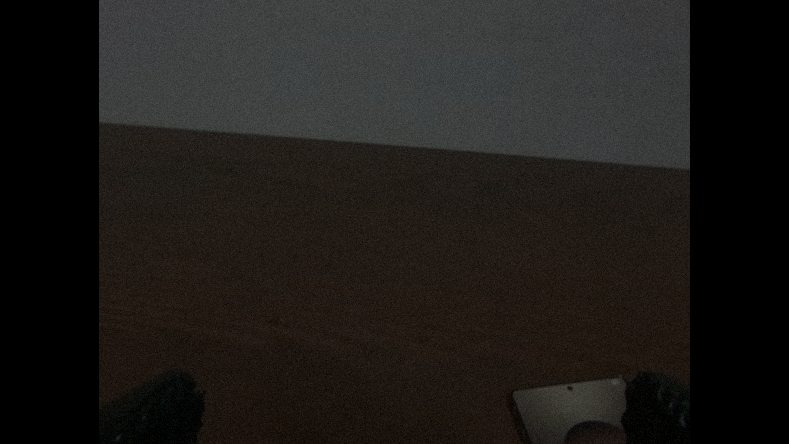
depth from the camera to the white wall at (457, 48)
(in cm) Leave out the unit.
55.3
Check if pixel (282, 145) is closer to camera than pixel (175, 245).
No
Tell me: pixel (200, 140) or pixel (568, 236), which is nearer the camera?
pixel (568, 236)
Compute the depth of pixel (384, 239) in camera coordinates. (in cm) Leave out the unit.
43.7
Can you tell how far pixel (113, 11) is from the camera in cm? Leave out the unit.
57.3
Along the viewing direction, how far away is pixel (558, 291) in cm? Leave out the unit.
38.2
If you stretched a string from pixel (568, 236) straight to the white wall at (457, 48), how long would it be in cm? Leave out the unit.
25.3
